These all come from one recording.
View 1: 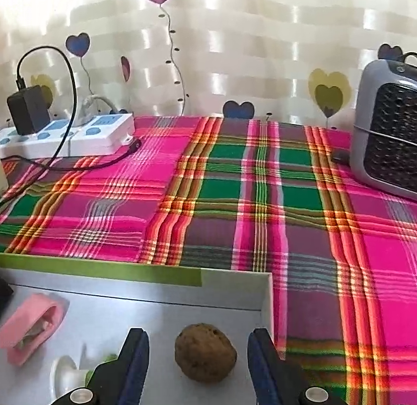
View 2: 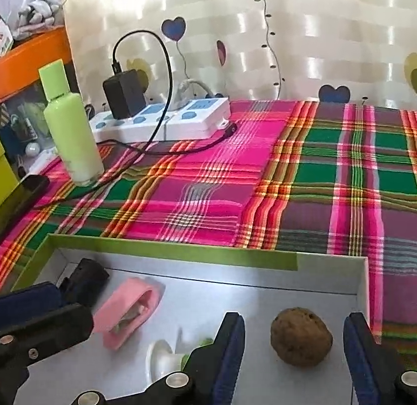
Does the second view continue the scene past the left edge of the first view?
yes
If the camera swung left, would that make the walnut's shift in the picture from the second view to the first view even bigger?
no
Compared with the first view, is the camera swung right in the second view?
no
